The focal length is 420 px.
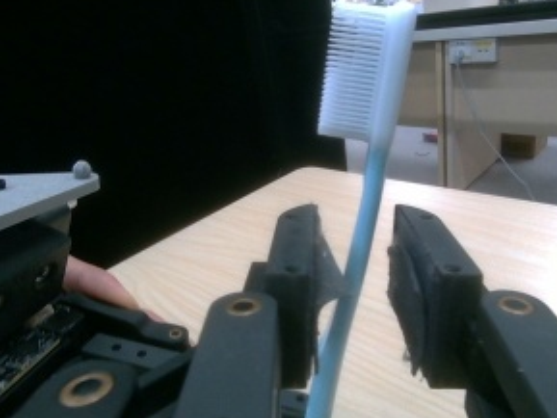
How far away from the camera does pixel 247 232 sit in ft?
1.647

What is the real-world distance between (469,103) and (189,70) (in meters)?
1.039

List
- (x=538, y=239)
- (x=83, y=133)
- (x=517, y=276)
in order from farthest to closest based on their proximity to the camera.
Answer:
(x=83, y=133) → (x=538, y=239) → (x=517, y=276)

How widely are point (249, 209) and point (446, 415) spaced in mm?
368

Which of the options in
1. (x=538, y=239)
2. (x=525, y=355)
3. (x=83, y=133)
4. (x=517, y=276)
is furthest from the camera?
(x=83, y=133)

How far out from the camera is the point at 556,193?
1.657 metres

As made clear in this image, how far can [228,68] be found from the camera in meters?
1.448

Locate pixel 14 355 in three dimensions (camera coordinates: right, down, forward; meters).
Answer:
(-0.085, 0.047, 0.141)

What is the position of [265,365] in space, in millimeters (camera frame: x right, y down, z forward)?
(-2, 21, 55)

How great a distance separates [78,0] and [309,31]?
2.203 feet

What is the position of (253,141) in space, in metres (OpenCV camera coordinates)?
(-0.090, -0.254, 1.593)

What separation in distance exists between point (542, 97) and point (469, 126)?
29.5 cm

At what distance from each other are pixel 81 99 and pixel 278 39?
0.666 metres

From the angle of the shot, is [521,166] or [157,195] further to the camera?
[521,166]

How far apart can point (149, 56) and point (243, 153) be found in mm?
468

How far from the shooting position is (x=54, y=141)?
44.73 inches

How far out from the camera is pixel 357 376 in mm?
283

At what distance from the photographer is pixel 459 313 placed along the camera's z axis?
7.0 cm

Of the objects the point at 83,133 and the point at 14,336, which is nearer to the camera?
the point at 14,336

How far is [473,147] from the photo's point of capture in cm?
176.1

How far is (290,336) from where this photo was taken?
0.246 feet

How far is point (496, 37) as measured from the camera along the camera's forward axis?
137.8 cm

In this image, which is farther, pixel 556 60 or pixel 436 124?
pixel 436 124
